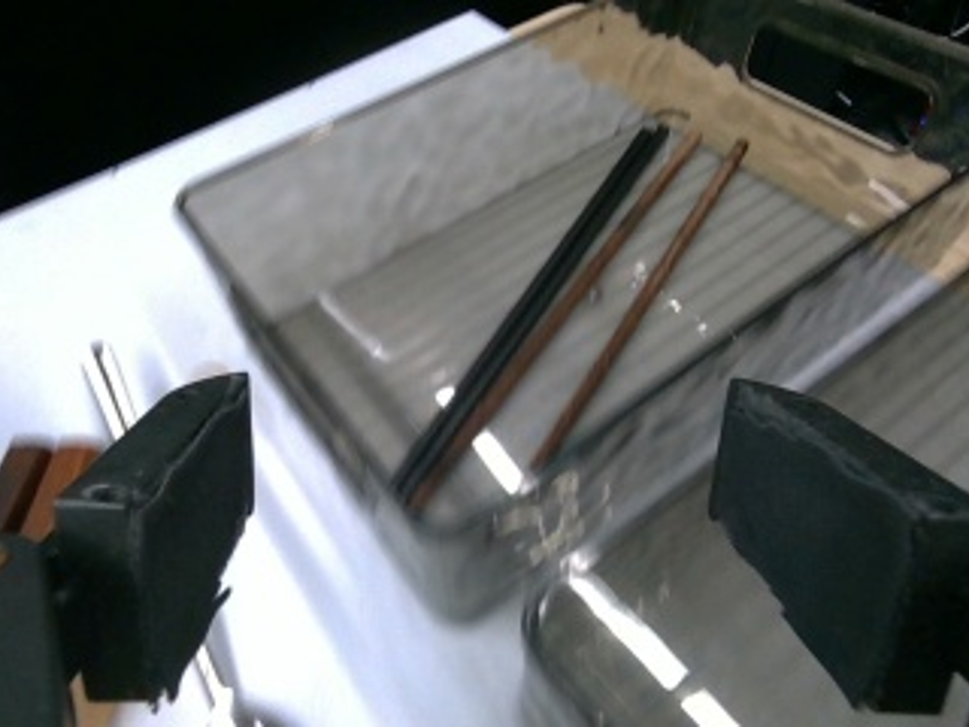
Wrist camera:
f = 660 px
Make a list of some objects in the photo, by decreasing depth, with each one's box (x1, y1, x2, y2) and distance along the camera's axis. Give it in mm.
1. brown wooden block: [18, 442, 100, 542]; 241 mm
2. brown wooden chopstick: [530, 139, 748, 470]; 237 mm
3. black chopstick: [391, 127, 669, 509]; 236 mm

